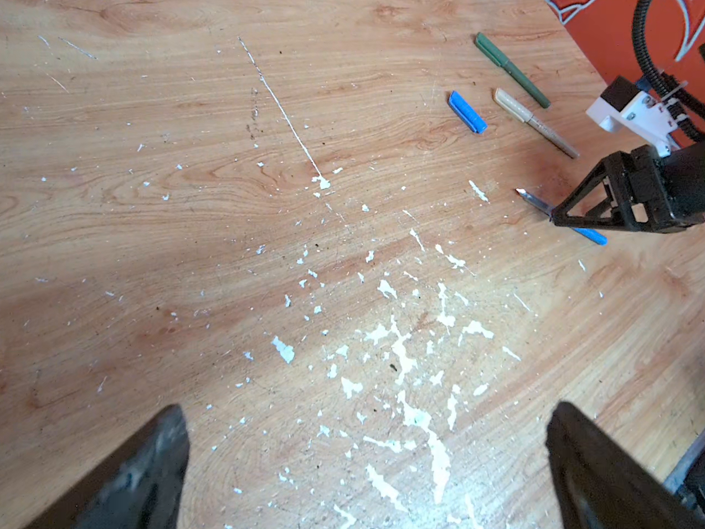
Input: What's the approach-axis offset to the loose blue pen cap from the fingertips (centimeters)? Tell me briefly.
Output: Approximately 39 cm.
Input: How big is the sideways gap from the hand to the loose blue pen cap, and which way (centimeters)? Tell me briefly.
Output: Close to 13 cm to the right.
